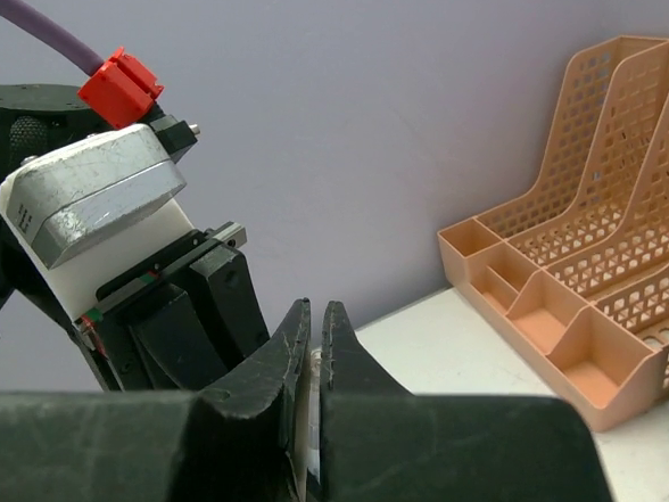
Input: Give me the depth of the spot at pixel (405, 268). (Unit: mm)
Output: 720 mm.
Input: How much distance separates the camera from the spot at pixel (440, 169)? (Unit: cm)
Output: 66.2 cm.
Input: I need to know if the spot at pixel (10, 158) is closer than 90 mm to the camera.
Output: No.
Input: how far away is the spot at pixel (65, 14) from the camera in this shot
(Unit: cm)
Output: 44.6 cm.
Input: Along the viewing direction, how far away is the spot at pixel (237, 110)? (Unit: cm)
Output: 53.8 cm.
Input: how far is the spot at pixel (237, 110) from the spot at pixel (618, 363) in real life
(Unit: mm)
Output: 518 mm.
